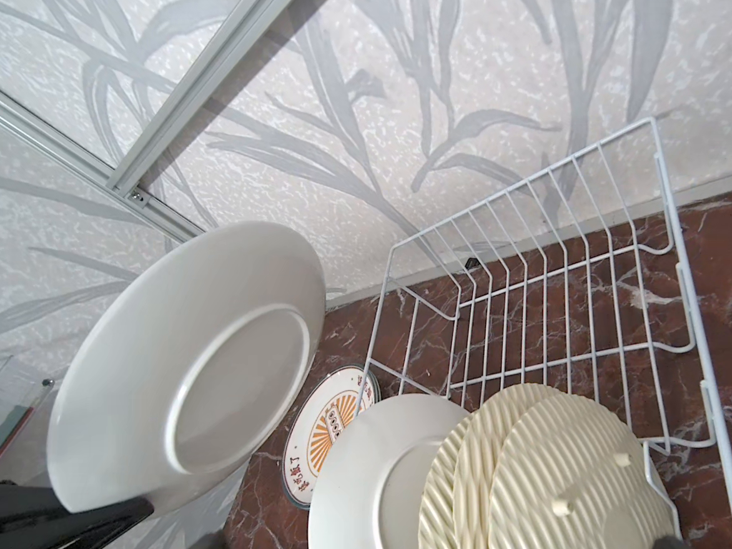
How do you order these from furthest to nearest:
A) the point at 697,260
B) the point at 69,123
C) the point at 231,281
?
the point at 69,123 > the point at 697,260 > the point at 231,281

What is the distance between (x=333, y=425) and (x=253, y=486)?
0.693 feet

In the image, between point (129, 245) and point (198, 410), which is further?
point (129, 245)

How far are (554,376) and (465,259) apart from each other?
0.899ft

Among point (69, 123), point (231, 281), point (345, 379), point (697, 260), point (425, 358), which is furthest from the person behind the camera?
point (69, 123)

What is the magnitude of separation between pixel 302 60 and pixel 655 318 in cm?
45.6

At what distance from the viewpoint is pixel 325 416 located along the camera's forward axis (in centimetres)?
66.5

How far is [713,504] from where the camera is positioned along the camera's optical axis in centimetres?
26.3

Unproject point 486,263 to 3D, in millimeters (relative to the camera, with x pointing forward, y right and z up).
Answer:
(597, 179, 14)

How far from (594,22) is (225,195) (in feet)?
1.948

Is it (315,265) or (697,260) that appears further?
(697,260)

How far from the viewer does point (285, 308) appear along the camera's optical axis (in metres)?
0.272

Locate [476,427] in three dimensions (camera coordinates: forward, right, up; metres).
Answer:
(0.275, 0.077, -0.099)

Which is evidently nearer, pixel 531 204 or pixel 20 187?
pixel 531 204

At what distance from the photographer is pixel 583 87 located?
16.10 inches

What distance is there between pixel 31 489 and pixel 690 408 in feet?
1.462

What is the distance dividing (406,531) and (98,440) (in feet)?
0.695

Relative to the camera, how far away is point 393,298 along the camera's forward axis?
0.729 meters

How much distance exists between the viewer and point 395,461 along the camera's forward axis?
33.4 cm

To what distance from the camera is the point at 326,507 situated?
1.037ft

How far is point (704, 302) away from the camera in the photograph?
343 millimetres

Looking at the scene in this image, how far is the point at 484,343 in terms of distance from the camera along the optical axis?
51.7cm

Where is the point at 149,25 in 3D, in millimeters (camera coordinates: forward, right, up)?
(551, -237, 260)
